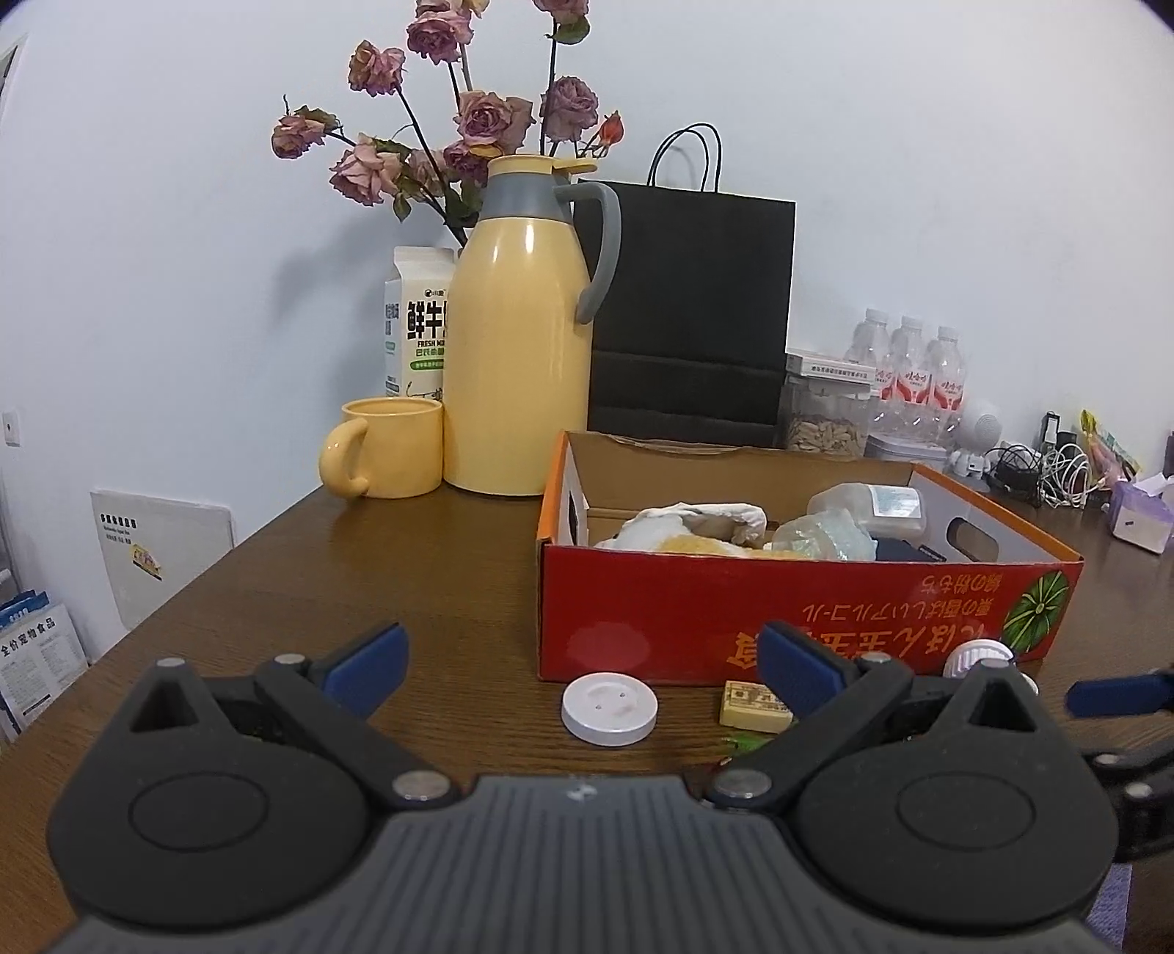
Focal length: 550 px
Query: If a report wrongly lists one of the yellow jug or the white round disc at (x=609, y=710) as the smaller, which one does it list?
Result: the yellow jug
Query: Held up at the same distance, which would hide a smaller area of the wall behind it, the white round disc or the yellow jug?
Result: the white round disc
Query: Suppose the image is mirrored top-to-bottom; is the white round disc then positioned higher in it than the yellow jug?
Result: yes
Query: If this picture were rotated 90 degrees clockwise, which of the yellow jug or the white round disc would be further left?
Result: the white round disc
